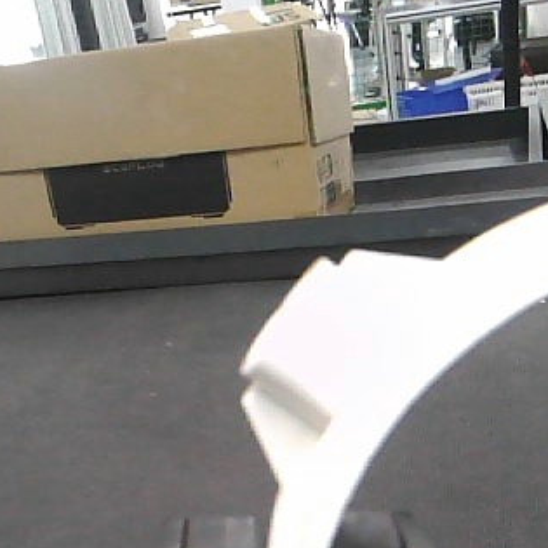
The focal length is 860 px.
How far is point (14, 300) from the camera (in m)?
1.15
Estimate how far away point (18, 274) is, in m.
1.12
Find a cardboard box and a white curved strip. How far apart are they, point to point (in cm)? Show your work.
Cardboard box: pixel (167, 133), depth ≈ 102.0 cm
White curved strip: pixel (371, 327), depth ≈ 9.5 cm
Offset across the image ≈ 29.1 cm
Depth offset = 102.0 - 9.5 = 92.5 cm
Straight-line distance = sqrt(offset across the image^2 + depth offset^2) = sqrt(29.1^2 + 92.5^2) = 97.0 cm
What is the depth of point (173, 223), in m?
1.06
